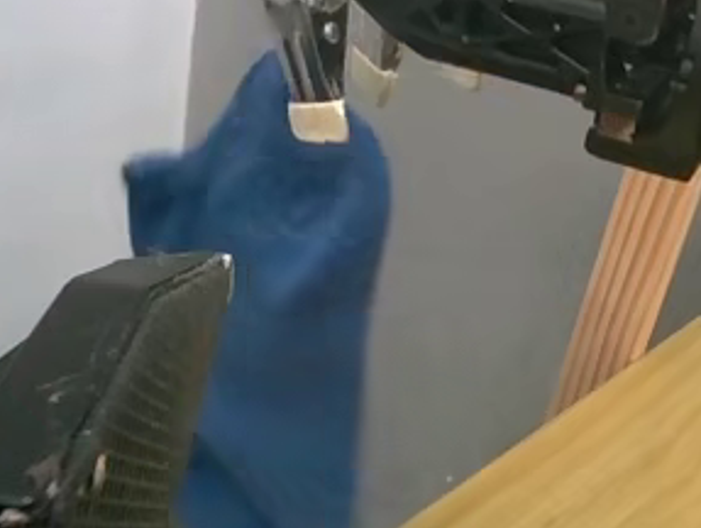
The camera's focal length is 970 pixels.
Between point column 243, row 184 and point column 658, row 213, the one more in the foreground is point column 243, row 184.
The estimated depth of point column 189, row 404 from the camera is 9.1 centimetres.
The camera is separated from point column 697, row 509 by 46.2 centimetres.
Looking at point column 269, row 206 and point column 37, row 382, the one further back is point column 269, row 206.
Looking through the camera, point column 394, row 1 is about 23.9 centimetres away.
